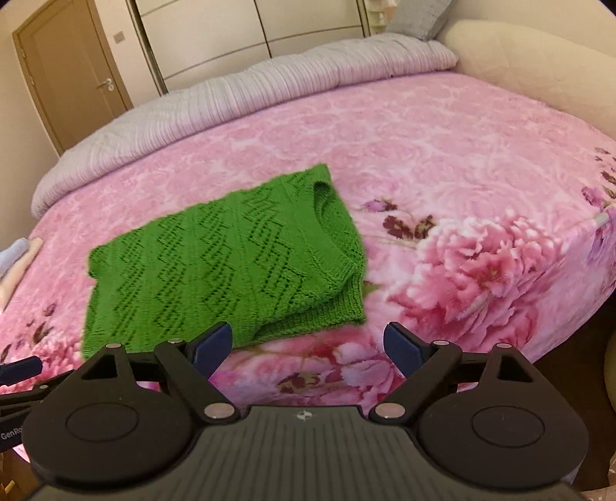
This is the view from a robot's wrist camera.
Query: depth from camera for point 485,362
Measure in centimeters.
Result: about 7.7 centimetres
Query: What's farther from the viewpoint: point 302,175 or point 453,321?
Result: point 302,175
Query: Which is the closer of the two, point 107,358 or point 480,83?
Result: point 107,358
Query: distance from camera to point 270,309, in centimeters?
Result: about 26.2 centimetres
Query: Depth to point 238,163, please. Measure in centimeters.
Result: about 62.6 centimetres
Query: Could you work out the distance between point 453,321 and point 480,83, in centimeters?
Result: about 102.0 centimetres
Query: Distance from point 238,163 to point 485,362, in centimeters?
Result: about 64.5 centimetres
